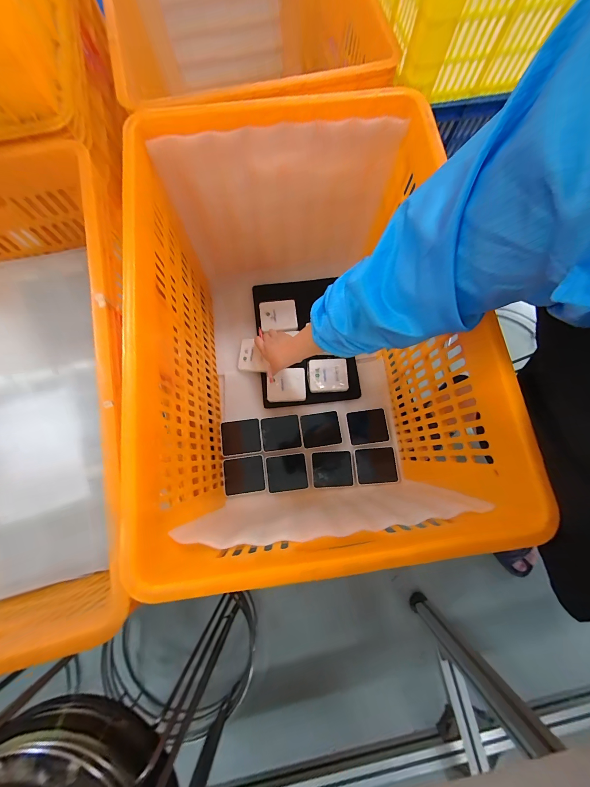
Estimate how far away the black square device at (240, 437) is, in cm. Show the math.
Endpoints: (221, 439), (259, 434)
Real span ≈ 9.4 cm
Span in the image = sqrt((259 - 221)^2 + (439 - 434)^2) = 38 px
Focal length ≈ 280 px
Depth = focal length * real span / span in the image = 280 * 9.4 / 38 = 69.3 cm
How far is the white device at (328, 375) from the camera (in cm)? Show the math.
Endpoints: (307, 375), (347, 375)
Real span ≈ 10.1 cm
Span in the image = 347 - 307 = 40 px
Depth = focal length * real span / span in the image = 280 * 10.1 / 40 = 70.7 cm
